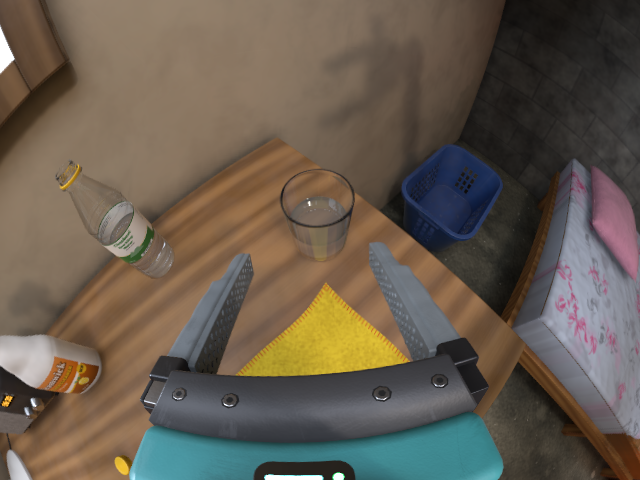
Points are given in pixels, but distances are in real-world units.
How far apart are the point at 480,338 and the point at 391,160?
83.9 cm

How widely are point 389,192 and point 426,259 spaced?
950 mm

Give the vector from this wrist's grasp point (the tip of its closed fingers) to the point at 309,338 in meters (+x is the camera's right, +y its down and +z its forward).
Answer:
(-0.005, 0.101, 0.103)

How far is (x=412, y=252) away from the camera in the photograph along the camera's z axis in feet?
1.05

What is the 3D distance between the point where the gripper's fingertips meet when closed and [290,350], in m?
0.15

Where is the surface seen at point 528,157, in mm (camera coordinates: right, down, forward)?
(1429, -566, 1198)

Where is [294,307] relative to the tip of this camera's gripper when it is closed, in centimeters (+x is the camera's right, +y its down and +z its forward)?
(-2.4, 6.9, 12.3)

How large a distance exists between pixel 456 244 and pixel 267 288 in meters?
1.15

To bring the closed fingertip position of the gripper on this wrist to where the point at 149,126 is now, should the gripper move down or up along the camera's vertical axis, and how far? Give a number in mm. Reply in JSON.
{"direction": "up", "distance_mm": 175}

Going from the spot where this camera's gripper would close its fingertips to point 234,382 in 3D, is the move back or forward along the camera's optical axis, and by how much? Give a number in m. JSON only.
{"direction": "back", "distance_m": 0.113}

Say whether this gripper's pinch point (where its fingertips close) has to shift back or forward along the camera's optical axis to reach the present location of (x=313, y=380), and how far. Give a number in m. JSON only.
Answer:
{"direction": "back", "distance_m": 0.112}

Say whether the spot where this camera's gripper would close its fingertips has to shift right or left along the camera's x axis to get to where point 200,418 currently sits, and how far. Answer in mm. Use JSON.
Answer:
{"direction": "left", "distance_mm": 22}

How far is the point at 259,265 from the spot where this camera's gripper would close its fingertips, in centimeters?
17.0

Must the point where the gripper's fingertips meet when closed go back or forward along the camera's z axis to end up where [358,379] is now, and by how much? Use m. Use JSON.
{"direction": "back", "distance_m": 0.113}

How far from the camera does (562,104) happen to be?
0.78m

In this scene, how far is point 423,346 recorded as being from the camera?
0.253ft

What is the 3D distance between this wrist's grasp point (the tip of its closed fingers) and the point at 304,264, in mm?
153

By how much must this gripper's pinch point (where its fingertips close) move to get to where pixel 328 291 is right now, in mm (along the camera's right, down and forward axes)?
(17, 50, 130)

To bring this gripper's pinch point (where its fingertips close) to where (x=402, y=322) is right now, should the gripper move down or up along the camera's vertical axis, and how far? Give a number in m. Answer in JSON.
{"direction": "down", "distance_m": 0.023}

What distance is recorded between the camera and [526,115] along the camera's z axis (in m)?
1.03
